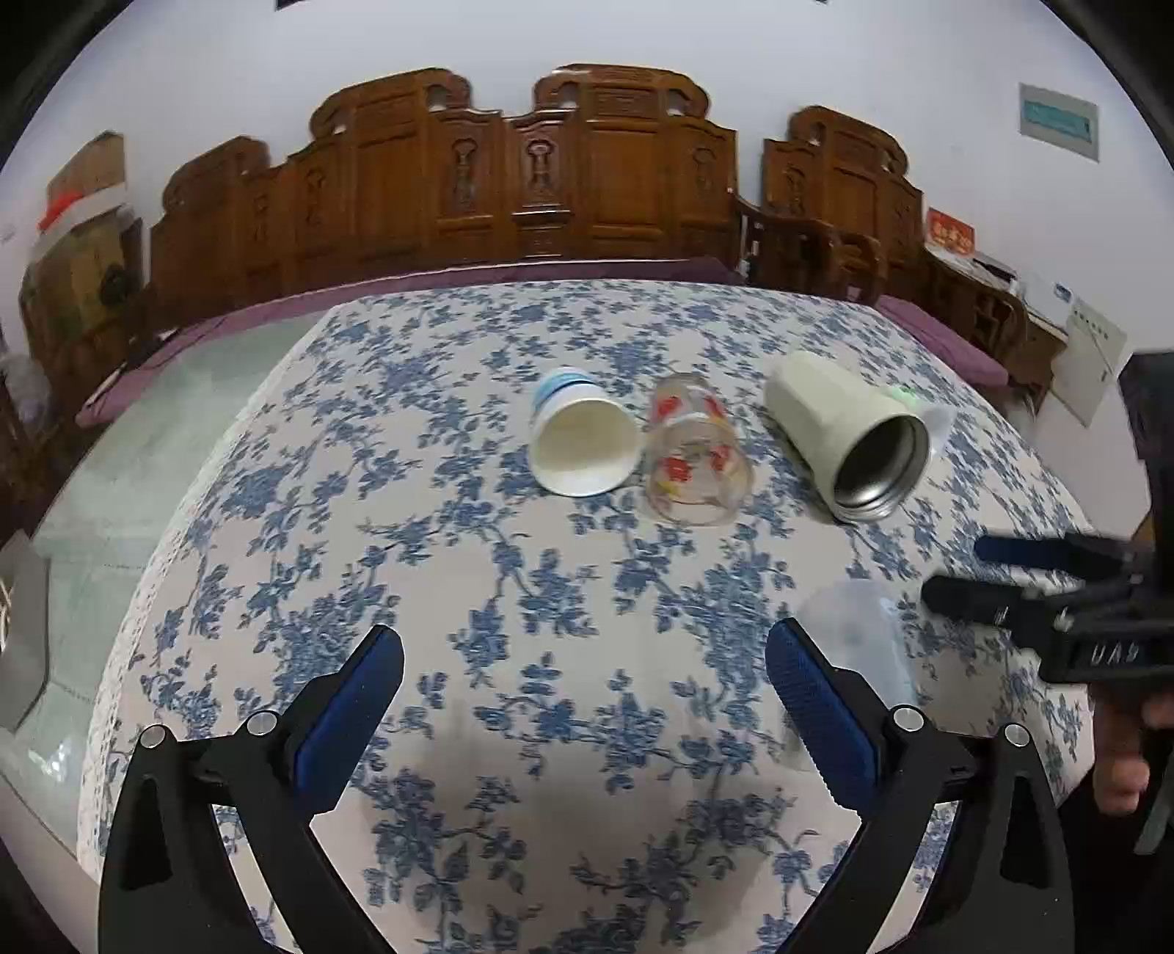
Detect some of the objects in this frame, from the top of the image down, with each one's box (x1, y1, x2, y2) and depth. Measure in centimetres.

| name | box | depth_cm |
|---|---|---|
| wooden armchair | [762, 106, 922, 303] | 104.3 |
| wooden armchair | [732, 196, 887, 304] | 80.1 |
| white paper cup | [528, 366, 642, 497] | 28.2 |

